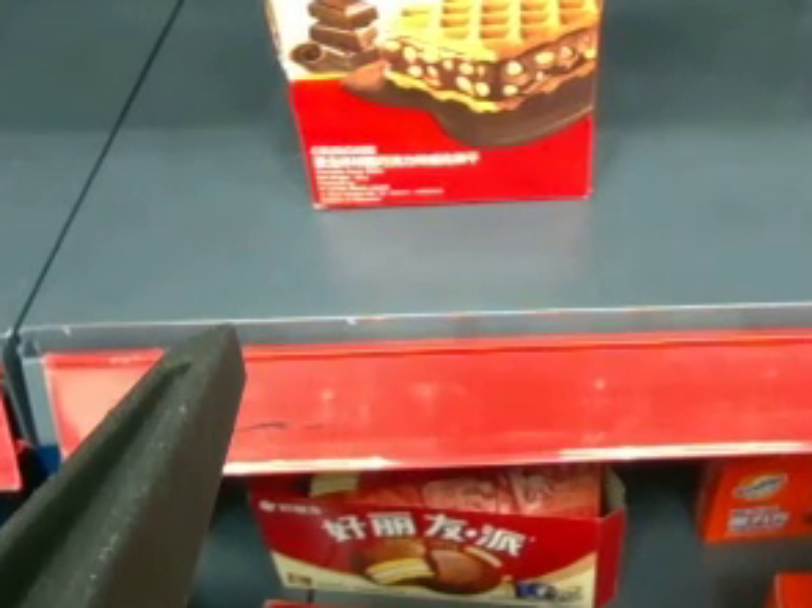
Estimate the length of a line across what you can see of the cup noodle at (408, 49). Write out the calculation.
Physical size ≈ 9.2 cm
Edges: (276, 49), (598, 49)
Size in pixels = 598 - 276 = 322 px
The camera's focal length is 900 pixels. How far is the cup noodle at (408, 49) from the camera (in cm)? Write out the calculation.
Depth = focal length × physical size / size in pixels = 900 × 9.2 / 322 = 25.7 cm
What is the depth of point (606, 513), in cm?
58.6
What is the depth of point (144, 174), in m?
0.306
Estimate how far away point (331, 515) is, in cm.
57.7
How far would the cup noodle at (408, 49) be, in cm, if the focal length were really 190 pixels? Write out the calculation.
Depth = focal length × physical size / size in pixels = 190 × 9.2 / 322 = 5.4 cm
